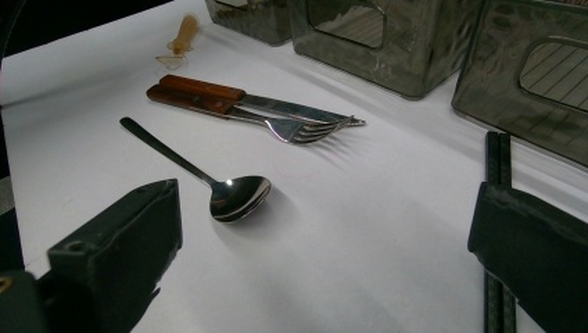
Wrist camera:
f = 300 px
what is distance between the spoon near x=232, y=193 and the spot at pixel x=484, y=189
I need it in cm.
13.4
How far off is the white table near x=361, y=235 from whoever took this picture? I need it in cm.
15.9
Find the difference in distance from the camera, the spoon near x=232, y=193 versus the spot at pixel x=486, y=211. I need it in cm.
10.2
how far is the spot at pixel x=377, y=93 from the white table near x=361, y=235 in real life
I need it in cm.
13.0
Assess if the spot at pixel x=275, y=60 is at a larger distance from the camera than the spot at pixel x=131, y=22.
no
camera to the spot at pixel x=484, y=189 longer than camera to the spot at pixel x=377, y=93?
no
